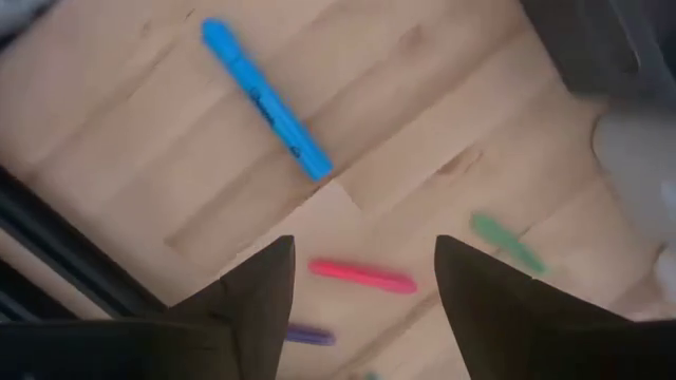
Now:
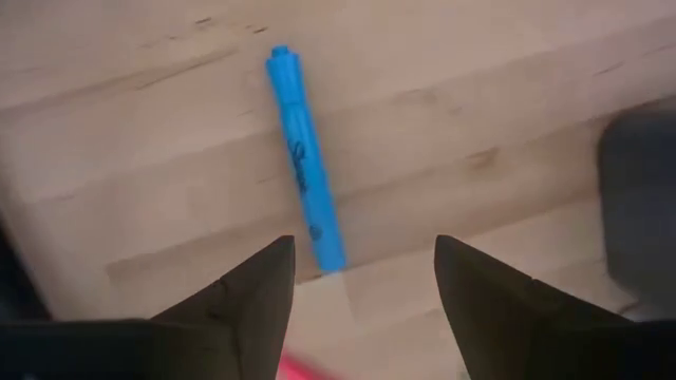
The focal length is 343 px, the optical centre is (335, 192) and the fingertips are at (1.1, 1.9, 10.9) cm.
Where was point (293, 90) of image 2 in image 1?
[231, 49]
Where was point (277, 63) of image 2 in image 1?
[210, 34]
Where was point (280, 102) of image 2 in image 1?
[225, 63]
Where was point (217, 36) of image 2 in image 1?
[158, 38]
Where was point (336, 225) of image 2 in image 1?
[312, 140]
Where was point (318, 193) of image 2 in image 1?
[285, 120]
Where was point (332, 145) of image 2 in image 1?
[283, 80]
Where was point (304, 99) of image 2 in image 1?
[242, 53]
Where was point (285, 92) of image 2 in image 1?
[226, 54]
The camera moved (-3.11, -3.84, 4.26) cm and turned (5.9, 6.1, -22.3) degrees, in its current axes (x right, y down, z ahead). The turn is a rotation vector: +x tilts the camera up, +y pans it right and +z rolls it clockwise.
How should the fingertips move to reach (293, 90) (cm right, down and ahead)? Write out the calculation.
Match in image 1: (231, 49)
Lens distortion: small
Without the rotation = (231, 49) rotated by (-5.9, -6.1, 22.3) degrees = (252, 50)
Disparity in x = 252 - 293 = -41 px
Pixels from centre = 252 - 335 = -83 px
Depth = (focal length · move right - pixels from centre · move ahead) / disparity = (343 · (-3.11) - (-83) · 4.26) / (-41) = (-1066.73 - (-353.58)) / (-41) = -713.15 / (-41) = 17.4 cm
Right of the camera = (x - centre x) · depth / focal length = (293 - 335) · 17.4 / 343 = -2.1 cm
Down from the camera = (y - centre y) · depth / focal length = (90 - 192) · 17.4 / 343 = -5.2 cm
Offset = (right, down, depth) - fingertips = (-2.1, -5.2, 17.4) - (1.1, 1.9, 10.9) = (-3.2, -7.1, 6.5) cm
Between the fingers? no
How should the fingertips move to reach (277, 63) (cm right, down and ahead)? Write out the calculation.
Match in image 1: (210, 34)
Lens distortion: small
Without the rotation = (210, 34) rotated by (-5.9, -6.1, 22.3) degrees = (238, 28)
Disparity in x = 238 - 277 = -39 px
Pixels from centre = 238 - 335 = -97 px
Depth = (focal length · move right - pixels from centre · move ahead) / disparity = (343 · (-3.11) - (-97) · 4.26) / (-39) = (-1066.73 - (-413.22)) / (-39) = -653.51 / (-39) = 16.8 cm
Right of the camera = (x - centre x) · depth / focal length = (277 - 335) · 16.8 / 343 = -2.8 cm
Down from the camera = (y - centre y) · depth / focal length = (63 - 192) · 16.8 / 343 = -6.3 cm
Offset = (right, down, depth) - fingertips = (-2.8, -6.3, 16.8) - (1.1, 1.9, 10.9) = (-3.9, -8.2, 5.9) cm
Between the fingers? no
